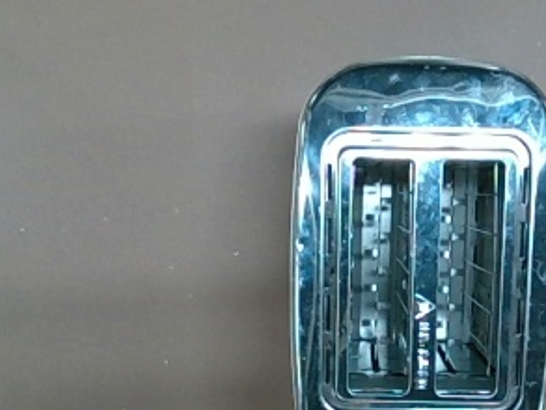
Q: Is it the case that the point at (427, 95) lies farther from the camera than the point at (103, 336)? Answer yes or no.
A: No
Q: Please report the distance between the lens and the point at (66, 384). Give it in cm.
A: Roughly 61.9 centimetres.
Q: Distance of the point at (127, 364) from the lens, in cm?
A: I'd estimate 61.3 centimetres.
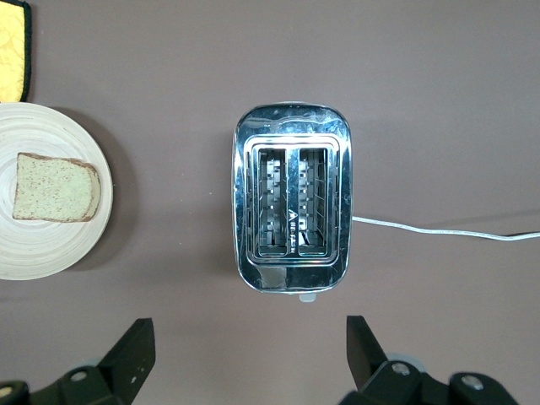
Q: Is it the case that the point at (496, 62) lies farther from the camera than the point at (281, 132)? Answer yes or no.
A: Yes
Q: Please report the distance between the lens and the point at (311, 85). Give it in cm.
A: Roughly 57.5 centimetres.
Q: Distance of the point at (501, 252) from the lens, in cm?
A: I'd estimate 61.0 centimetres.
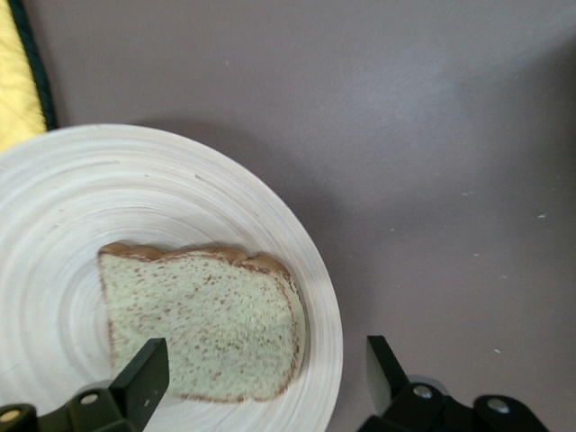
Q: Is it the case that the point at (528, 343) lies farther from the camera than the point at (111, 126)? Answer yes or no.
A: Yes
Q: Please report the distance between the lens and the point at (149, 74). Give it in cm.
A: Roughly 24.7 centimetres.
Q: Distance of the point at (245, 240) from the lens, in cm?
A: I'd estimate 23.7 centimetres.
